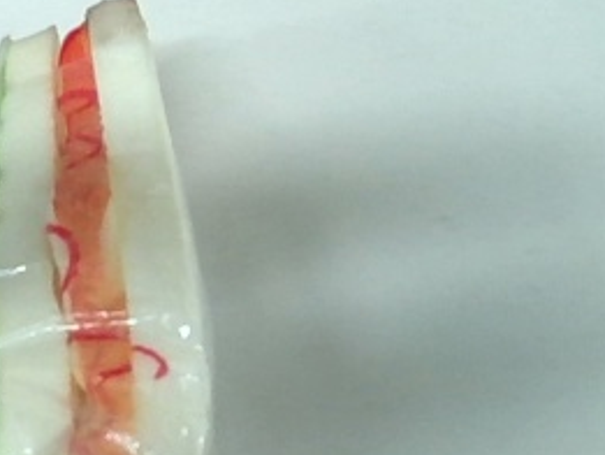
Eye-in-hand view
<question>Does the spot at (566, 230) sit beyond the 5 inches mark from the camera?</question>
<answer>yes</answer>
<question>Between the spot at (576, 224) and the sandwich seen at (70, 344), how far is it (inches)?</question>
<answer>7.2</answer>
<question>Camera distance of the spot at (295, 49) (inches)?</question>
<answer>10.1</answer>
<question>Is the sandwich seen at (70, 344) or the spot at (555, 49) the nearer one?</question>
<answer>sandwich seen at (70, 344)</answer>
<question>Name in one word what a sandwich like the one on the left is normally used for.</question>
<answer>Eating</answer>
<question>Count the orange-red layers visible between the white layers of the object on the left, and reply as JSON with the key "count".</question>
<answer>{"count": 1}</answer>
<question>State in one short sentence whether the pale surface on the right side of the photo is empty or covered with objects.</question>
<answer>The pale surface on the right is empty.</answer>
